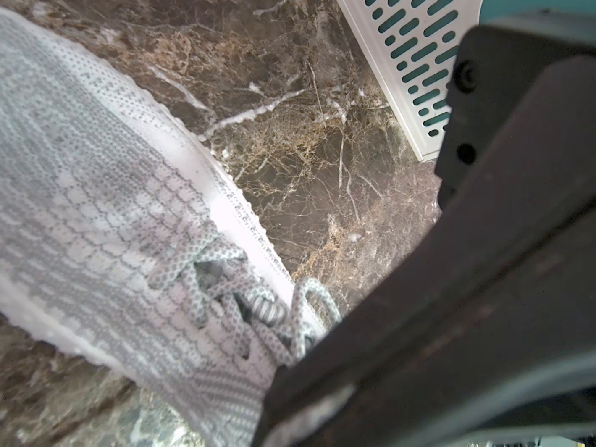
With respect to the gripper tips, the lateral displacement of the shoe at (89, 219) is 0.07m left.
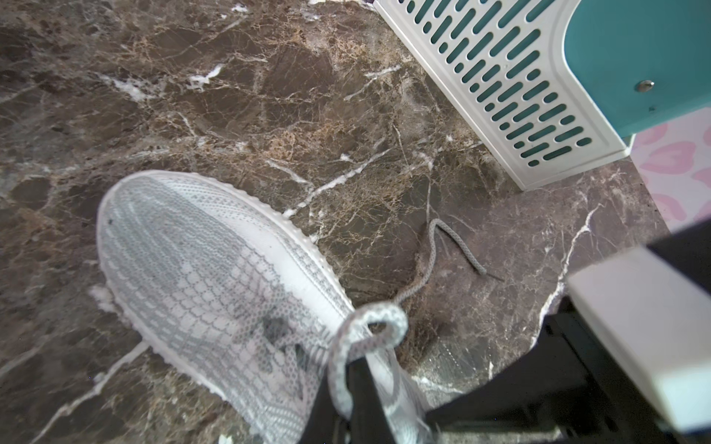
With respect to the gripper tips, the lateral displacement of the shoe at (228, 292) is 0.06m left.
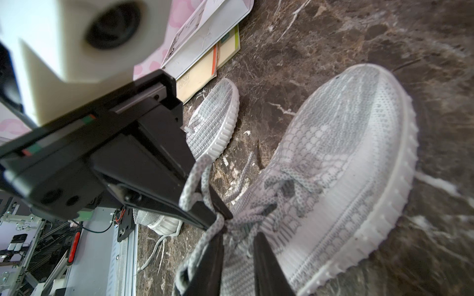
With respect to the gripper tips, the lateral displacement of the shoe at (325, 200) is 0.06m right.
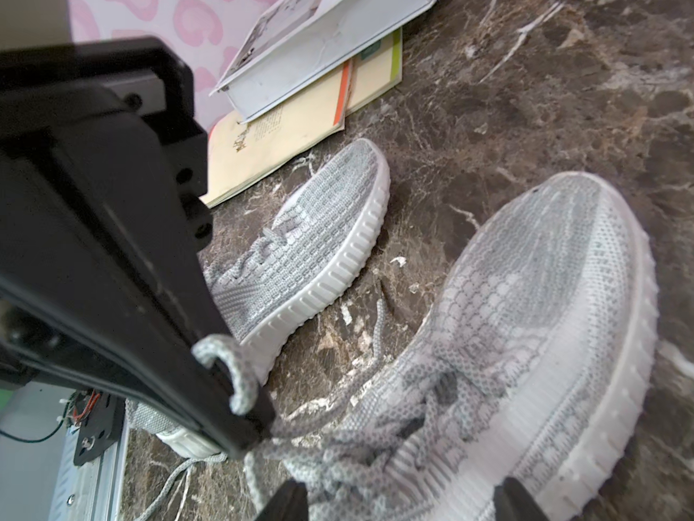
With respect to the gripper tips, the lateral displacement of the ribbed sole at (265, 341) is 0.09m left.
